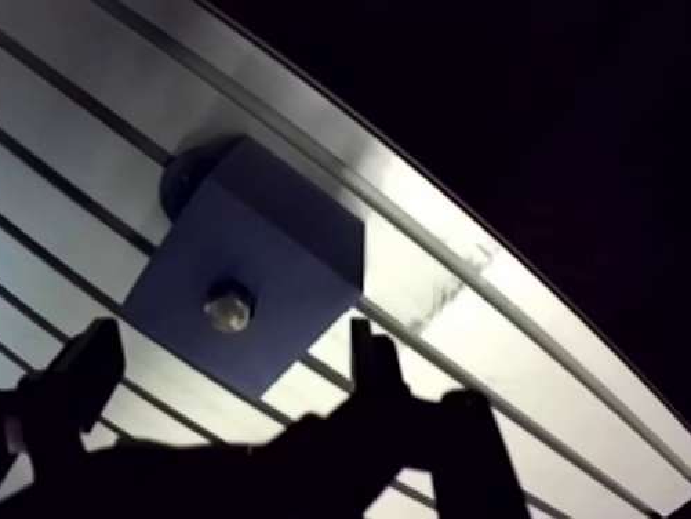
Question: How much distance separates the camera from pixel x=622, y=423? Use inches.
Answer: I'd estimate 13 in.

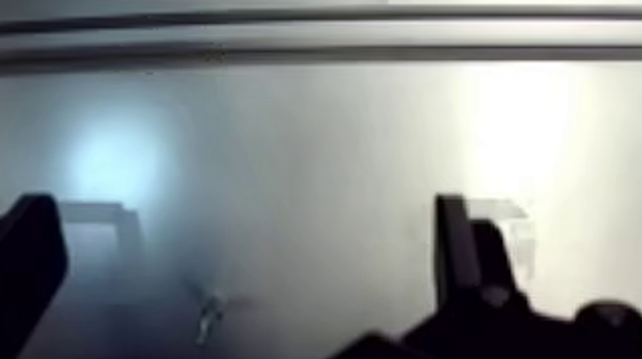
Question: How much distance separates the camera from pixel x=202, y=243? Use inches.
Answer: I'd estimate 23 in.

